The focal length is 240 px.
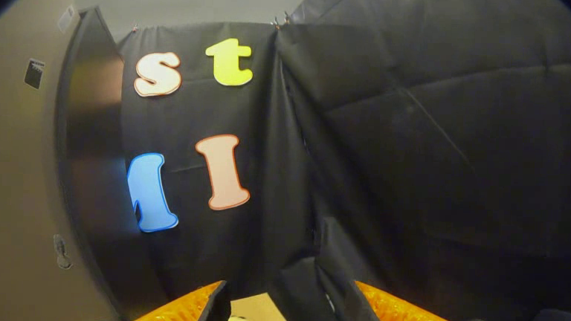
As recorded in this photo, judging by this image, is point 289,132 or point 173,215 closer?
point 173,215

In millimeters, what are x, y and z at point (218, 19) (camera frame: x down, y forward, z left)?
(-817, 967, 328)

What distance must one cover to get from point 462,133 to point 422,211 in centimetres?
21.7

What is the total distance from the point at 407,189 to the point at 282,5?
125.9cm

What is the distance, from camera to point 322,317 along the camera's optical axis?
2.506 feet

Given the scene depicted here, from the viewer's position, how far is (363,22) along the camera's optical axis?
1.682 feet

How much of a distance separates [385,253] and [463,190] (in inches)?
12.75

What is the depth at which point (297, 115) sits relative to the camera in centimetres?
90.1

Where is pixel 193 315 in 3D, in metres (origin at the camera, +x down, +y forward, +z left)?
(0.088, 0.090, 0.048)

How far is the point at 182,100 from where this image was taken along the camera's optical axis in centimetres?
82.4

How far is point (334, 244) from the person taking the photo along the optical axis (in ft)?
2.525

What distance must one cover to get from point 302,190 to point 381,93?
1.661 feet

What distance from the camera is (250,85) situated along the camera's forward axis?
3.140 feet

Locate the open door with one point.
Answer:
(10, 209)

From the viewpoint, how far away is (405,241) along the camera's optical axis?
0.505 meters

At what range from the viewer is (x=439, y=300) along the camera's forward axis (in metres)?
0.404

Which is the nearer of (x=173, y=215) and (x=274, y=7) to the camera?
(x=173, y=215)
